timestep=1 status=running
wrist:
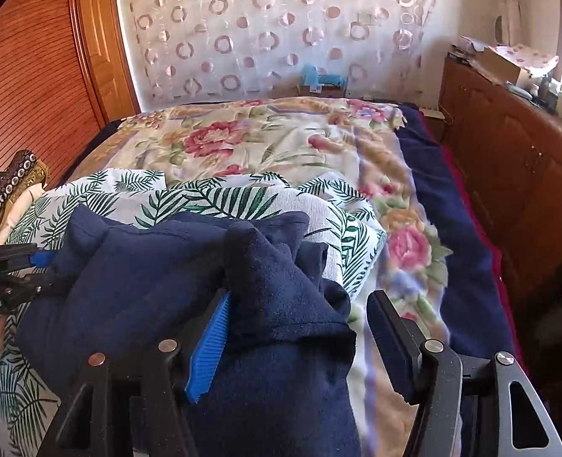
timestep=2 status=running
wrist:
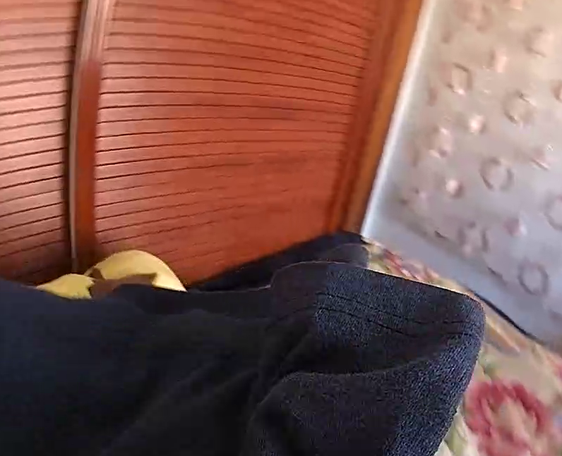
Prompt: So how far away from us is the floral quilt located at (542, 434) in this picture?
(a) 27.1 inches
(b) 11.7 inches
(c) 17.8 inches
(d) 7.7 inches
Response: (a)

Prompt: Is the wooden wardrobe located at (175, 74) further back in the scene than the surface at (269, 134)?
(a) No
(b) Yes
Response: (a)

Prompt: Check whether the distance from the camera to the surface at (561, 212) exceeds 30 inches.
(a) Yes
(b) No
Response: (a)

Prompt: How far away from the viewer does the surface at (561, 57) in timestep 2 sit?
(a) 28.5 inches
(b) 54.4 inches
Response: (b)

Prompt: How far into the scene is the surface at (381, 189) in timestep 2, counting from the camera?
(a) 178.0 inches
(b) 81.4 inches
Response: (b)

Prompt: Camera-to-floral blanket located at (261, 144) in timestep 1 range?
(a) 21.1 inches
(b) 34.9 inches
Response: (b)

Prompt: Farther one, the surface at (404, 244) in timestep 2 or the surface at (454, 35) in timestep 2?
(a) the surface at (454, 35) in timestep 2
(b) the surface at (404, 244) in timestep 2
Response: (b)

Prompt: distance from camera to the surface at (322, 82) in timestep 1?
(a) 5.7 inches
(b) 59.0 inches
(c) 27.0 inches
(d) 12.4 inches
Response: (b)

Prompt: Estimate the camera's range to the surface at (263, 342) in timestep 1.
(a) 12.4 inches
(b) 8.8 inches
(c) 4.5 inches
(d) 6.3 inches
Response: (c)

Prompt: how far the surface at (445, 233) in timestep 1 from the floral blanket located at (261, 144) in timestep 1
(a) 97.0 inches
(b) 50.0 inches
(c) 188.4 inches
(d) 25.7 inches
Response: (d)

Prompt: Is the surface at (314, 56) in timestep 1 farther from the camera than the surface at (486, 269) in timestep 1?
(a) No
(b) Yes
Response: (b)

